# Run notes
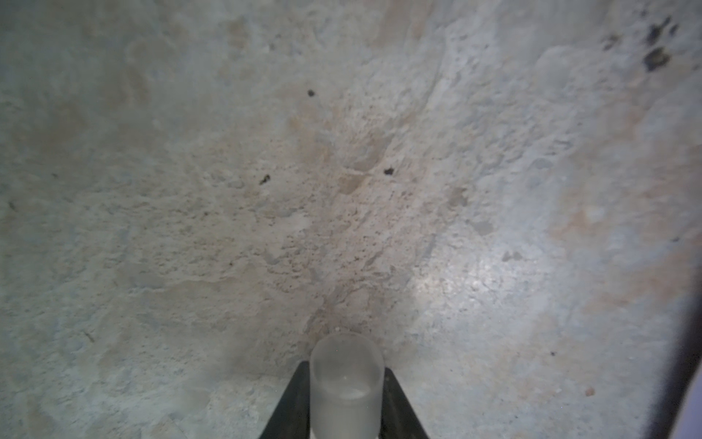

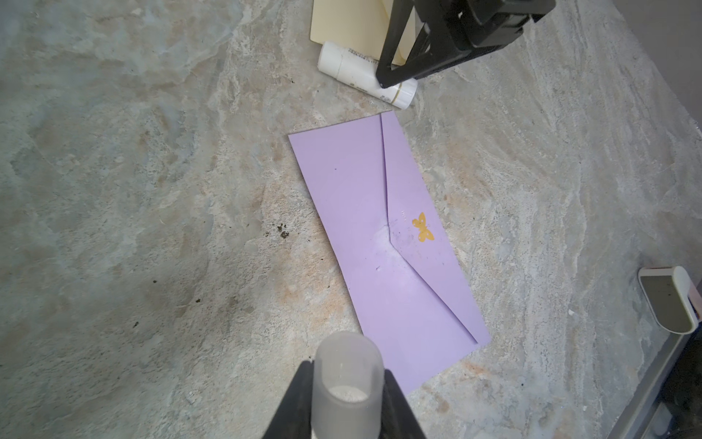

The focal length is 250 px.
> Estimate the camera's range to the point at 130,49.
~0.198m
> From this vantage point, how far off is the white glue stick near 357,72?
~0.229m
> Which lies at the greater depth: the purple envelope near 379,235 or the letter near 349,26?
the letter
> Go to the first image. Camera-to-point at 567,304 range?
~0.088m
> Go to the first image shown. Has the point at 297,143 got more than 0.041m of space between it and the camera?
yes
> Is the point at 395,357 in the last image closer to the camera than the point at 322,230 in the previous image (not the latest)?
no
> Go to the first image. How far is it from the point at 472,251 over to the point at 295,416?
~0.072m
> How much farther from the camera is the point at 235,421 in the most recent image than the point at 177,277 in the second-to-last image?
0.080m
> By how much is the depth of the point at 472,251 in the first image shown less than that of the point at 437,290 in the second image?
0.135m
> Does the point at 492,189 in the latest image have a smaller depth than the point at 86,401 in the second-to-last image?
no
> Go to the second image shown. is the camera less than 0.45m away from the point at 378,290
yes
